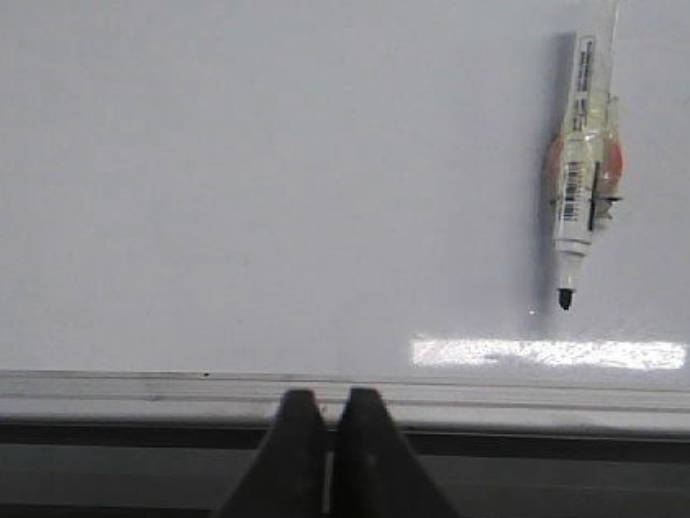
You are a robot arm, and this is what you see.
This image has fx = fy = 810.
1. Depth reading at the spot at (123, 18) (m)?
Approx. 0.360 m
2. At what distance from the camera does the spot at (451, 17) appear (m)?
Approx. 0.358 m
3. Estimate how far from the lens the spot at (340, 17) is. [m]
Approx. 0.359 m
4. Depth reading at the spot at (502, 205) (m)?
Approx. 0.340 m
